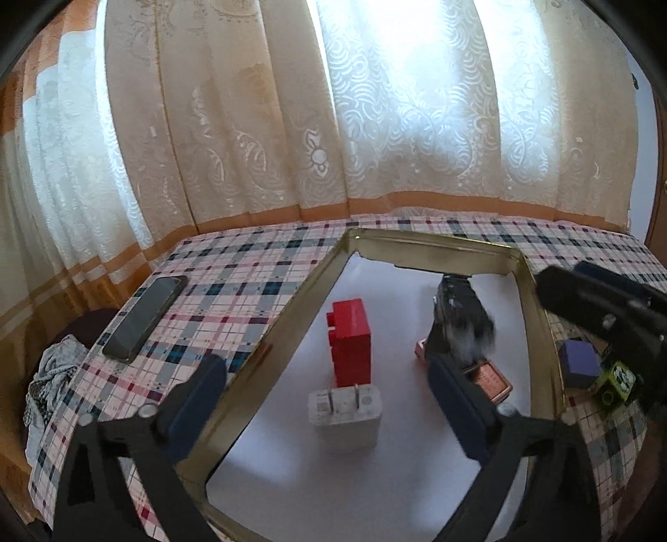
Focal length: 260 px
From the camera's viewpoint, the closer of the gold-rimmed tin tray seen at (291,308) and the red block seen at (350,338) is the red block.
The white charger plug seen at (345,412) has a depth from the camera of 11.3 cm.
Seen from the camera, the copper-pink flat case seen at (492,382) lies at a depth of 13.9 cm.
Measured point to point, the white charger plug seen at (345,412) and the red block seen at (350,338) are 4.0 cm apart.
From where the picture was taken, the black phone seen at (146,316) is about 27.0 cm away.
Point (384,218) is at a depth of 40.6 cm.
